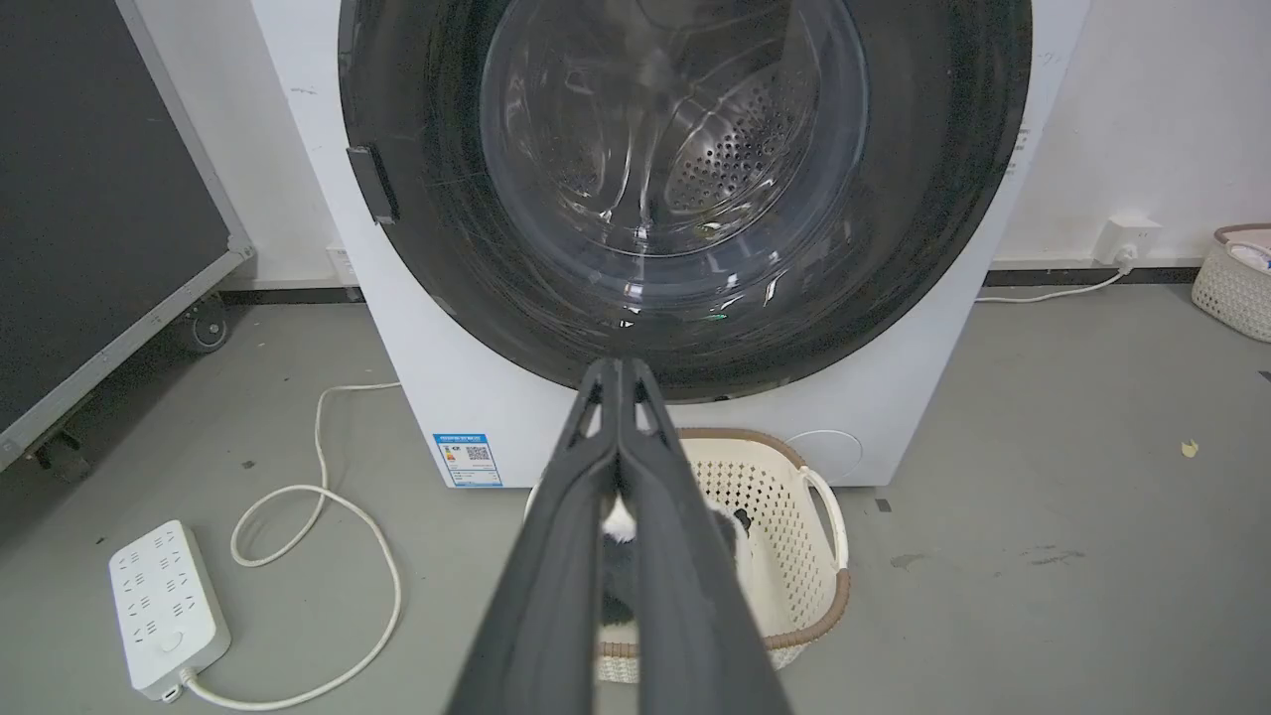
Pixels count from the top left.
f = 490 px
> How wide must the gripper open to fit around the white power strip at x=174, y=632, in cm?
roughly 11.4 centimeters
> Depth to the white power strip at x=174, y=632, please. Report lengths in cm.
roughly 54.7 centimeters
